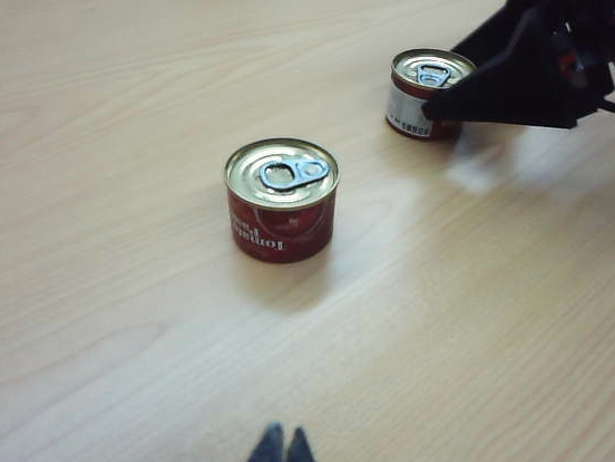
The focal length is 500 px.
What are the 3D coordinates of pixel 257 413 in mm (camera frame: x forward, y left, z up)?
(193, 19, -70)

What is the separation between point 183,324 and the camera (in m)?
0.224

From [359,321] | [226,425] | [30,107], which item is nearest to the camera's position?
[226,425]

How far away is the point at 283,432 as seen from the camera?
0.188 m

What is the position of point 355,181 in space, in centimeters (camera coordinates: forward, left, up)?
(29.8, -2.9, 2.9)

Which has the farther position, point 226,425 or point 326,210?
point 326,210

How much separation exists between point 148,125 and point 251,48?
131mm

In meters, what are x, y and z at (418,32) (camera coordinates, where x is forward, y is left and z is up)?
(0.457, -0.100, 0.178)

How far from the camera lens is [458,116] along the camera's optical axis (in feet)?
0.975

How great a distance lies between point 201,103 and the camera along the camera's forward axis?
358 millimetres

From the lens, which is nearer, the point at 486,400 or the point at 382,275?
the point at 486,400

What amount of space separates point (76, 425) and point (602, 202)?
289mm

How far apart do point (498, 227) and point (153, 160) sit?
20.3 cm

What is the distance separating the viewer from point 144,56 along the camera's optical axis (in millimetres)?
404

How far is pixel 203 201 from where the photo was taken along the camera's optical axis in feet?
0.929

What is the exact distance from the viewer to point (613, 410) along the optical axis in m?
0.194

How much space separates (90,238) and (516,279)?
0.699 ft

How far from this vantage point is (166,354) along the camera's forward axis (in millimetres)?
213

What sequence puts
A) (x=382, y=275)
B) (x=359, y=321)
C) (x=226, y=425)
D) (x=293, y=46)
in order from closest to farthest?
(x=226, y=425) → (x=359, y=321) → (x=382, y=275) → (x=293, y=46)

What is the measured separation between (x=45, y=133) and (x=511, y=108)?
0.280 m

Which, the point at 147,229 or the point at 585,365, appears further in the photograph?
the point at 147,229

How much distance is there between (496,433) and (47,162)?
27.6 cm

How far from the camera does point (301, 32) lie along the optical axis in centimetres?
44.8
